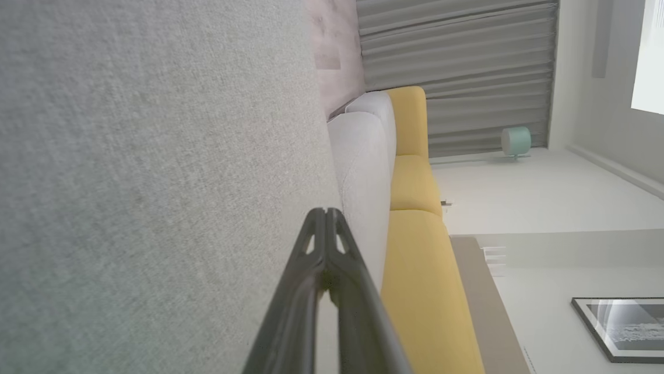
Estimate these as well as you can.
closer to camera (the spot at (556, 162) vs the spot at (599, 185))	the spot at (599, 185)
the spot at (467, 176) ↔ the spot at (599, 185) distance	86 cm
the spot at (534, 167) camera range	236 cm
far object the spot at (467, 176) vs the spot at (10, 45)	the spot at (467, 176)
